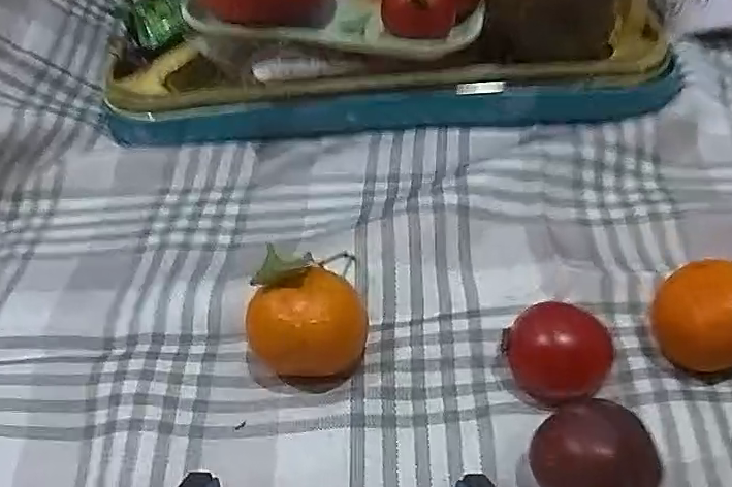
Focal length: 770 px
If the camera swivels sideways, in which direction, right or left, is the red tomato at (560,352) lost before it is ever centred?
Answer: left
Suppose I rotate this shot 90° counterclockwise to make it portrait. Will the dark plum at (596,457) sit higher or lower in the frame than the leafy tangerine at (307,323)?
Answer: higher
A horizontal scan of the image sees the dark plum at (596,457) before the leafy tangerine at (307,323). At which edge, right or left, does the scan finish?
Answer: left
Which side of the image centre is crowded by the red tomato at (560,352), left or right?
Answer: right
